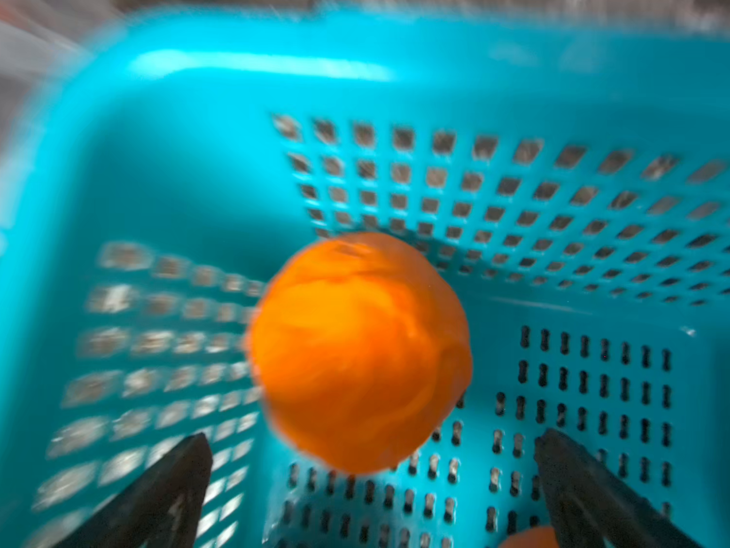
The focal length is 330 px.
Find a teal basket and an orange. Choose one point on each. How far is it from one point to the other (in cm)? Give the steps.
Teal basket: at (647, 242), depth ≈ 10.7 cm
Orange: at (359, 342), depth ≈ 9.1 cm
Offset across the image ≈ 9.8 cm
Depth offset = 10.7 - 9.1 = 1.6 cm
Straight-line distance = √(offset across the image² + depth offset²) = √(9.8² + 1.6²) = 9.9 cm
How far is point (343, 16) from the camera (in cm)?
7.0
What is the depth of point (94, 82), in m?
0.075
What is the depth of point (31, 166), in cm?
7.2
